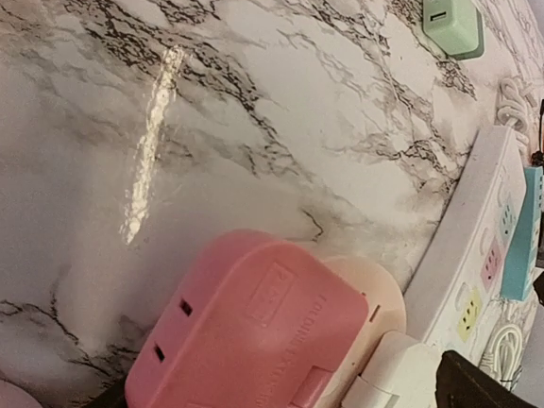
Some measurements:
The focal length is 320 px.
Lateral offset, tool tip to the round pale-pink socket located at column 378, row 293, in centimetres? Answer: Right by 2.9 cm
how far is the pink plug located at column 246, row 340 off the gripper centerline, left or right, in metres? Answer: Left by 0.013 m
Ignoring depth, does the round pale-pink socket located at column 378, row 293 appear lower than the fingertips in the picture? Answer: No
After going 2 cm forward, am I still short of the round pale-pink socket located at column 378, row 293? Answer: Yes
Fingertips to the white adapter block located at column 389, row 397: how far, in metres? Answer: 0.045 m
